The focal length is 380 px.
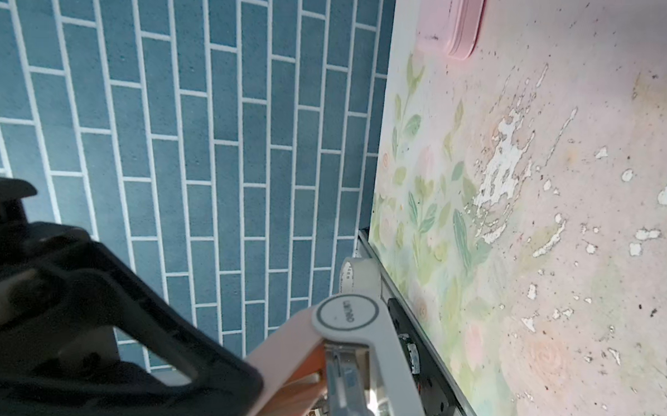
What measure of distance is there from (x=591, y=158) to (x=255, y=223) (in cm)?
56.5

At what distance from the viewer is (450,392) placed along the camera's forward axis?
0.378 m

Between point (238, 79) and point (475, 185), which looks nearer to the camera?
point (475, 185)

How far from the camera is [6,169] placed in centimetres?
60.7

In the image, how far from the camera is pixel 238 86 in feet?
2.042

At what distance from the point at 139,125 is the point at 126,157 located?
0.049 meters

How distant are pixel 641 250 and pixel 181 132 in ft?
1.980

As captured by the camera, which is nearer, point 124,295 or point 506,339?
point 124,295

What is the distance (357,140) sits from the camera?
2.245 feet

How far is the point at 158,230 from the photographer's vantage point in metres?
0.671

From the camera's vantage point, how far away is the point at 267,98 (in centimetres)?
63.5

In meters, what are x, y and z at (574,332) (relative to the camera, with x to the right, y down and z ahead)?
(0.164, 0.079, 0.224)

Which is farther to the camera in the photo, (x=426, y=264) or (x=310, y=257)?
(x=310, y=257)

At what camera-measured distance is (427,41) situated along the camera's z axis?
0.393 metres

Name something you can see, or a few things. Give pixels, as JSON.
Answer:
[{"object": "stapler", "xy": [283, 387]}]

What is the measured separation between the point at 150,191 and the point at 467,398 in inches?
21.28

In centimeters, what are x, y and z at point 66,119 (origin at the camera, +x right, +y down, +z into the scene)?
(-34.3, -10.5, 59.8)

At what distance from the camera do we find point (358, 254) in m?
0.736
